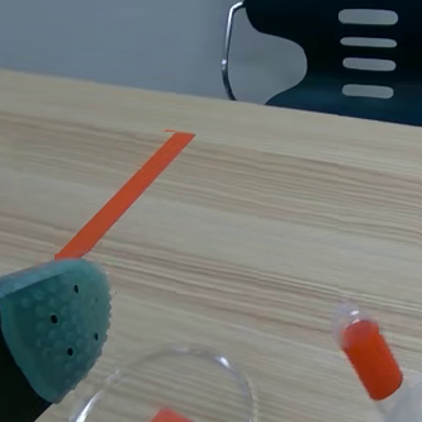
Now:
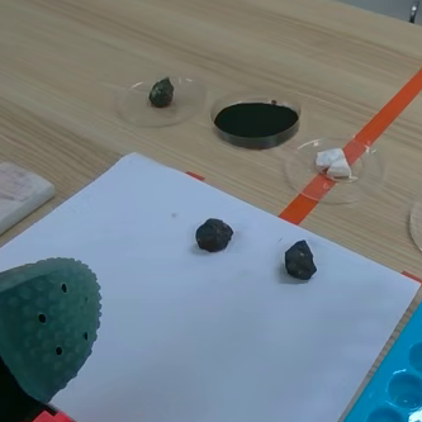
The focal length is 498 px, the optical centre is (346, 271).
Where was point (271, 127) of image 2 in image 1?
out of view
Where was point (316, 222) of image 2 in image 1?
out of view
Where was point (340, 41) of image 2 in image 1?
[49, 132]
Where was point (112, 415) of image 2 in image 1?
out of view
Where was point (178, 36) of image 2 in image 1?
out of view
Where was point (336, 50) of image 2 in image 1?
[39, 146]
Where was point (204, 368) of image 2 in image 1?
out of view
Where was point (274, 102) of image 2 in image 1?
out of view
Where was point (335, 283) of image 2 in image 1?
out of view
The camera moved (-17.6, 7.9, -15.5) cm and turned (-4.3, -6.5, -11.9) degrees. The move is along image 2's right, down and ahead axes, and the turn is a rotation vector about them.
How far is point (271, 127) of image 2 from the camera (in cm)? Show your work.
Same point in image 1: out of view, so can't triangulate
Estimated depth ≈ 49.5 cm
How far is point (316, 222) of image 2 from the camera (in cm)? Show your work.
Same point in image 1: out of view, so can't triangulate
Estimated depth ≈ 42.1 cm
